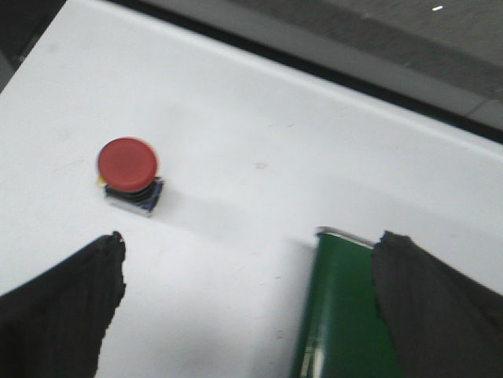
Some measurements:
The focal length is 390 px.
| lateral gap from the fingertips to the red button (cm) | 7.9 left |
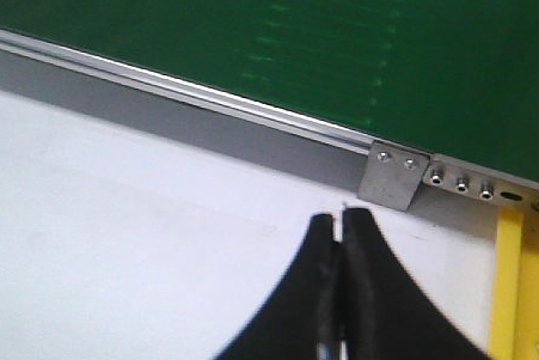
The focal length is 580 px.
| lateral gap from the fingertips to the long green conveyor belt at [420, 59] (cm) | 5.1 right |
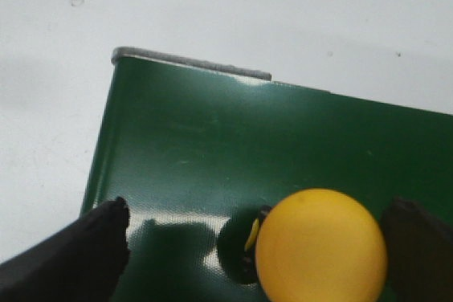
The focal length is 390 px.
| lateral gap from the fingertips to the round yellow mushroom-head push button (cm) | 1.8 right |
